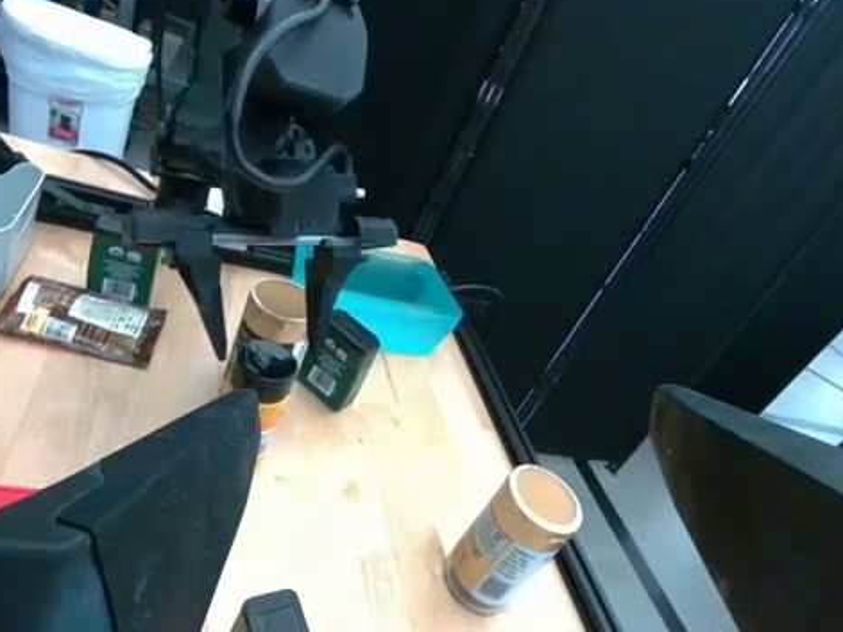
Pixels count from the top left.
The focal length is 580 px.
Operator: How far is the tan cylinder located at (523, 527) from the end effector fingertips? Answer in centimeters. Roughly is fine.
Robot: About 32 centimeters
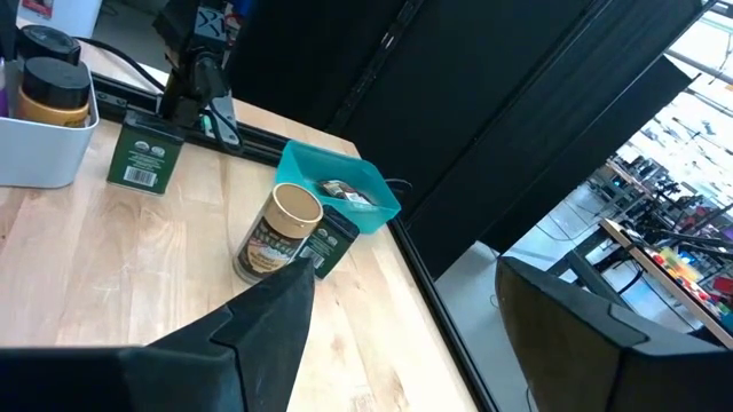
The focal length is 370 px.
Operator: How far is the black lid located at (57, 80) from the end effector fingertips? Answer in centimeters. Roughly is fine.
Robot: About 36 centimeters
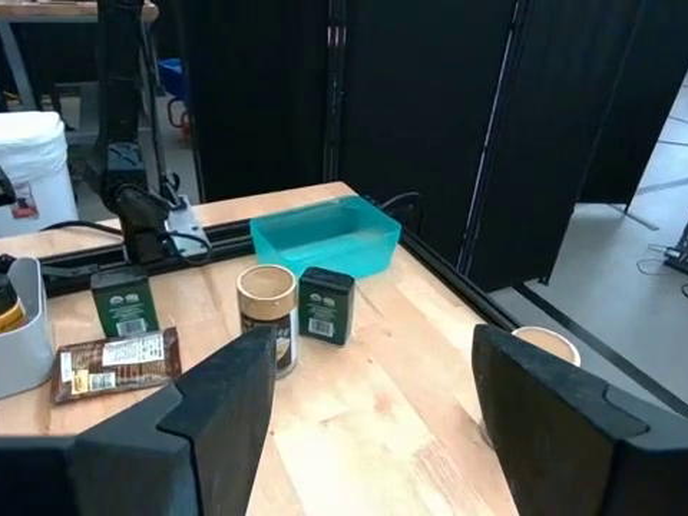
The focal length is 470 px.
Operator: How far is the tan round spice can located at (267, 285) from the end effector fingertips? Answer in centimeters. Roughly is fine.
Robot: About 36 centimeters
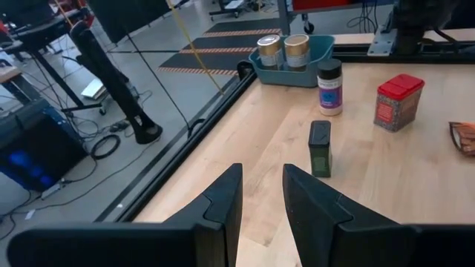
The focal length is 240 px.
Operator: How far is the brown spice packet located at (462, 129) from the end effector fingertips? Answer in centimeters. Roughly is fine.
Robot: About 44 centimeters
